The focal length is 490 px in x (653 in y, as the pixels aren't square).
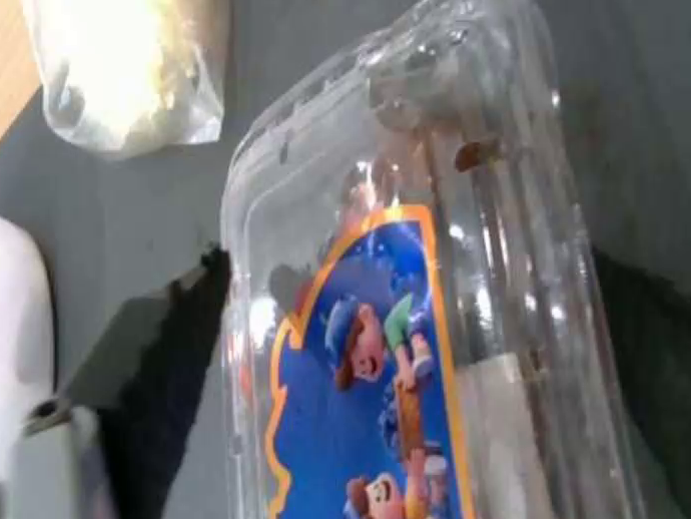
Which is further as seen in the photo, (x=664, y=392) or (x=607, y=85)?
(x=607, y=85)

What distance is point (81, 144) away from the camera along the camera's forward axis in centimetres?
22.3

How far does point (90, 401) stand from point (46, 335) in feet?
0.79

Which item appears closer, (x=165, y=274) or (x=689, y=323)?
(x=689, y=323)

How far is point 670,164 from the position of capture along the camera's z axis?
11.0cm

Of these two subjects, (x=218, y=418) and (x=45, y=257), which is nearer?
(x=218, y=418)

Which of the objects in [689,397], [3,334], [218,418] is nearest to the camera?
[689,397]

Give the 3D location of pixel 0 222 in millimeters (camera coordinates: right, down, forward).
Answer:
(-218, -17, 312)

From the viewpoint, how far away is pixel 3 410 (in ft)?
0.83

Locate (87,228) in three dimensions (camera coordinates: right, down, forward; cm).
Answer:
(-14.1, -1.2, 26.8)

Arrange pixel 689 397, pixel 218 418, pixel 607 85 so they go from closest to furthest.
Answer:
pixel 689 397 < pixel 607 85 < pixel 218 418

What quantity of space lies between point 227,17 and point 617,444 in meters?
0.19

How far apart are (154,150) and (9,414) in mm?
136

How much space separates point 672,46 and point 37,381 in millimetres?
308

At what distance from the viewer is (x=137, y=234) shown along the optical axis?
0.23 m

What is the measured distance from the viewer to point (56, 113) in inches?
8.64

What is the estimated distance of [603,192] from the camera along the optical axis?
11.8cm

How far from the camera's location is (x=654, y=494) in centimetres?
10.3

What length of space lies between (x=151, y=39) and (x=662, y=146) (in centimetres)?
17.5

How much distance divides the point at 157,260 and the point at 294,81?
0.09 metres

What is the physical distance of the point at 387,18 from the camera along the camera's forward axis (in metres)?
0.16

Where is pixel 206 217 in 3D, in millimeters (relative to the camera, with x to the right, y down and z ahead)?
(-57, -13, 203)

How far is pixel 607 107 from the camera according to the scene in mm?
120
